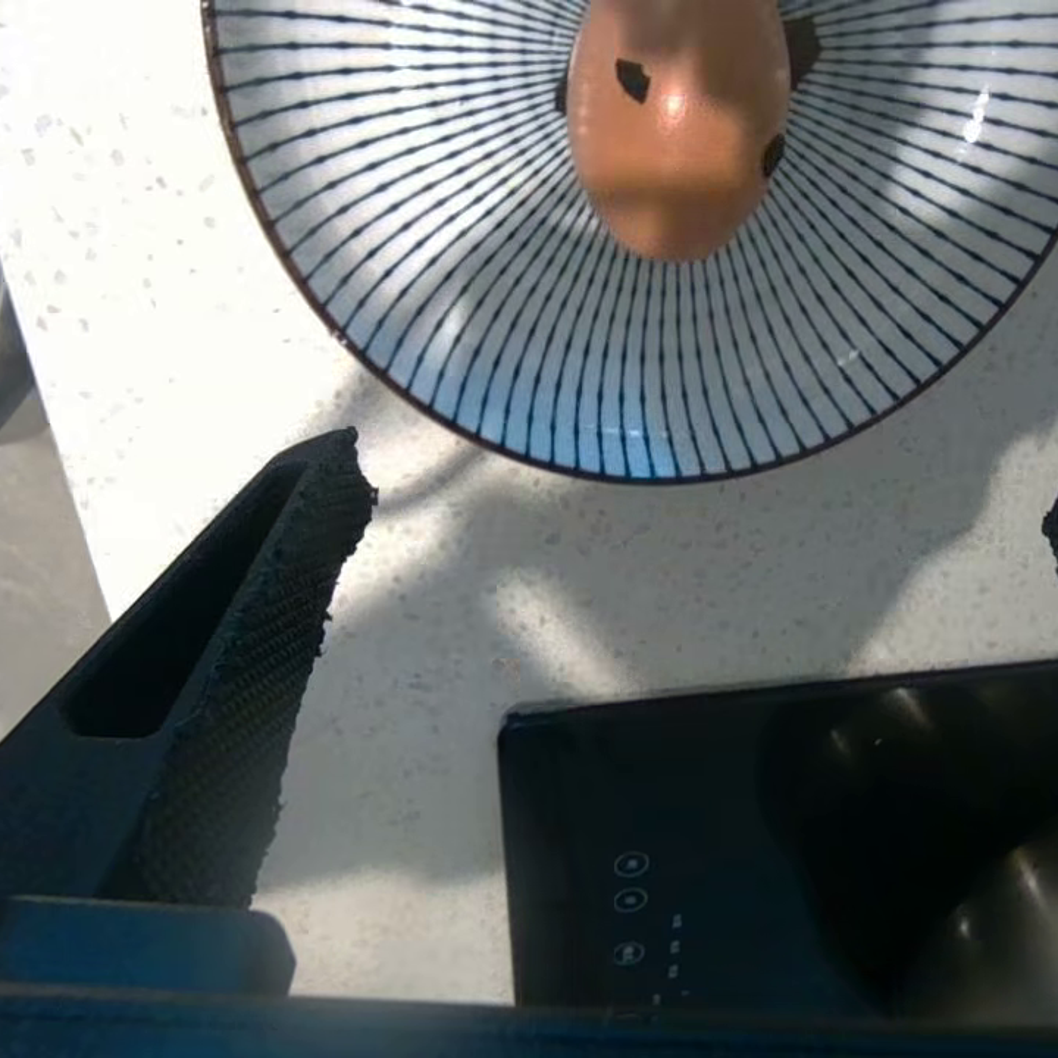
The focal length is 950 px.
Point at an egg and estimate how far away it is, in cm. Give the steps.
Location: (681, 118)
Edges: (569, 131), (782, 131)
Apparent size = 782 - 569 = 213 px
Actual size: about 4.1 cm
Distance from the camera = focal length * actual size / apparent size = 950 * 4.1 / 213 = 18.3 cm
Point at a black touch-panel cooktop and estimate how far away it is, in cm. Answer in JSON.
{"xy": [850, 838], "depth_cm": 34.0}
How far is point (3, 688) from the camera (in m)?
1.16
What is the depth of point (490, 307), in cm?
22.4
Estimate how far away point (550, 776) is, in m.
0.31
